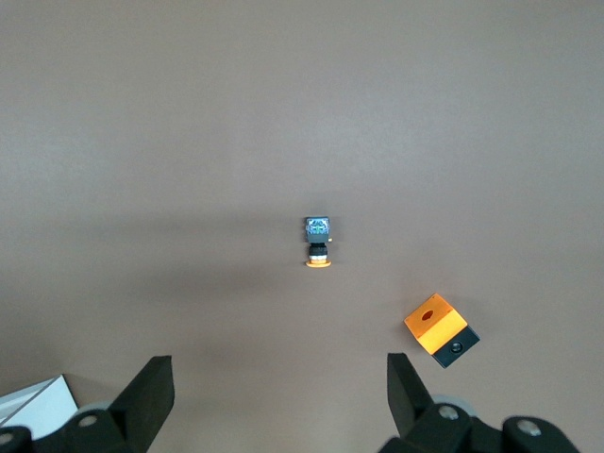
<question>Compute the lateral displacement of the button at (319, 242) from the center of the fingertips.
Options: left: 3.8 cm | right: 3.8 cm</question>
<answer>right: 3.8 cm</answer>
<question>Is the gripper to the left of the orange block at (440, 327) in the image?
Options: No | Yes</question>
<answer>Yes</answer>
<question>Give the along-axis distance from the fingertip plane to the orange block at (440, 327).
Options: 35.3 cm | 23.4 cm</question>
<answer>35.3 cm</answer>
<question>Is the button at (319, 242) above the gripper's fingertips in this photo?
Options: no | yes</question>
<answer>yes</answer>
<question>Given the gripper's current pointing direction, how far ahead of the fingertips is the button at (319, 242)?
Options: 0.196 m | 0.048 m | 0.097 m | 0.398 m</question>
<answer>0.398 m</answer>
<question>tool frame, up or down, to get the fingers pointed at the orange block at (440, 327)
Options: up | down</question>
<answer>down</answer>
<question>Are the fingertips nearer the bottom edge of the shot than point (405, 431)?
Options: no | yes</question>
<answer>no</answer>
